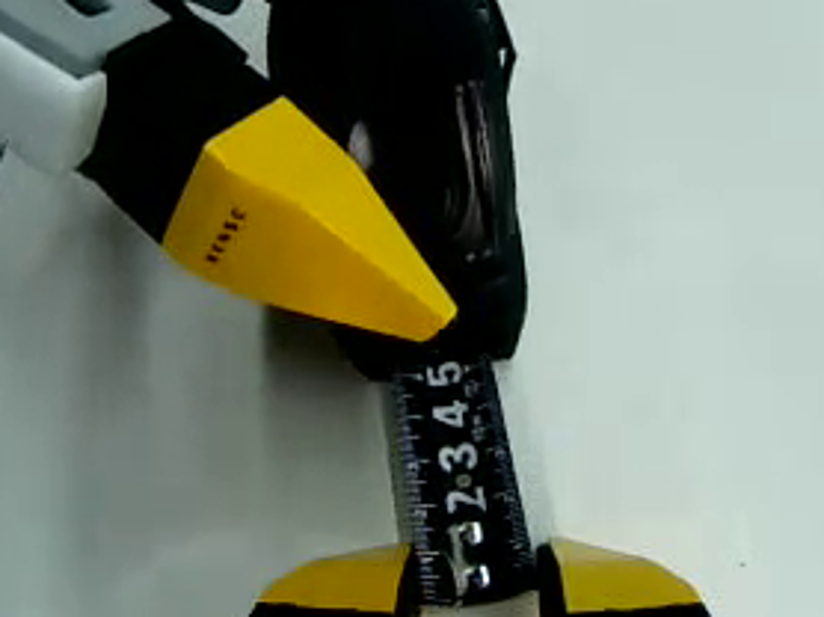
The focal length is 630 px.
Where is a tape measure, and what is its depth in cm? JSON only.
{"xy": [454, 479], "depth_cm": 12.4}
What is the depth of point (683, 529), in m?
0.12
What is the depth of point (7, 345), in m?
0.17
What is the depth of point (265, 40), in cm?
24.8
